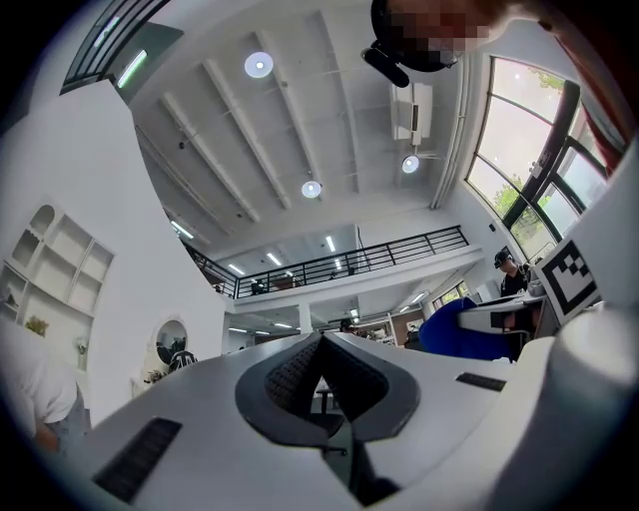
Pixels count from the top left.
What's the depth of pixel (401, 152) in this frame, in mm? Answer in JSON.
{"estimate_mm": 3981}
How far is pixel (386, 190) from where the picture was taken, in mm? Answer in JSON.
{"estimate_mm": 5256}
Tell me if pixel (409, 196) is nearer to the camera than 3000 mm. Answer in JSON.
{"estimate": false}
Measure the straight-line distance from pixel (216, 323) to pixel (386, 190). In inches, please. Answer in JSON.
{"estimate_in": 257.1}
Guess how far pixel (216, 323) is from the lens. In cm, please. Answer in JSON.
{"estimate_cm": 215.0}
